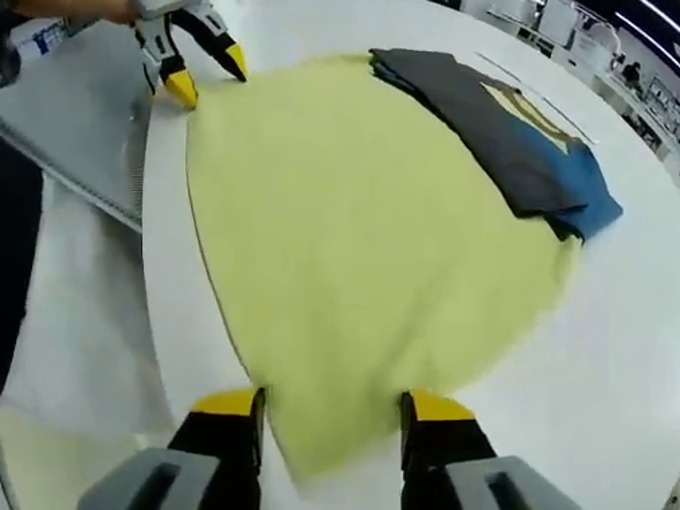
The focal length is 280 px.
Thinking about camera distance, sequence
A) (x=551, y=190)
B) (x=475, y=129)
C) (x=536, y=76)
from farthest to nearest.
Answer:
(x=536, y=76) → (x=475, y=129) → (x=551, y=190)

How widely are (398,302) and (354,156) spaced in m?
0.112

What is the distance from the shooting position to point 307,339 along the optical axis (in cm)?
12.8

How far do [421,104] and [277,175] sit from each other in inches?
6.79

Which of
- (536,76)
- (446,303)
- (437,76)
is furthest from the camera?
(536,76)

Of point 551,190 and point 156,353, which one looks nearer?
point 156,353

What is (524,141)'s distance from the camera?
8.98 inches

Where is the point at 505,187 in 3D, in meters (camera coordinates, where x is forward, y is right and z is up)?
(0.191, 0.130, 0.053)

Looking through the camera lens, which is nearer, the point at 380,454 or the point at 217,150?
the point at 380,454

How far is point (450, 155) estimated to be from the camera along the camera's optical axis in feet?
0.679

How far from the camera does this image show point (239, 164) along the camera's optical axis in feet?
0.617

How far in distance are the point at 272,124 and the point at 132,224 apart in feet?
0.459

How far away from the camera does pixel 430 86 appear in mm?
263

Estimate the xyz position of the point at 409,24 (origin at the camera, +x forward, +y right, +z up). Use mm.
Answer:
(480, 165, 528)

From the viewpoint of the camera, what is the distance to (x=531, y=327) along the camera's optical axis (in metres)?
0.136

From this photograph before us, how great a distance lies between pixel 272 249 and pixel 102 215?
0.161m

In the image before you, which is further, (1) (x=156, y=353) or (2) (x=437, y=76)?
(2) (x=437, y=76)

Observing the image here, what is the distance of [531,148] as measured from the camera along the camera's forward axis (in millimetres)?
223

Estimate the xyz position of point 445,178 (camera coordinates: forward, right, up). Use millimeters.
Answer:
(192, 77, 56)

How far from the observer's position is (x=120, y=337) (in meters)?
0.159

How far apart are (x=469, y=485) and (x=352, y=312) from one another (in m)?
0.098

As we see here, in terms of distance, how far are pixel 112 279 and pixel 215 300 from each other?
11.6 centimetres

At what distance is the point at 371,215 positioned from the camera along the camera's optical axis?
169 millimetres
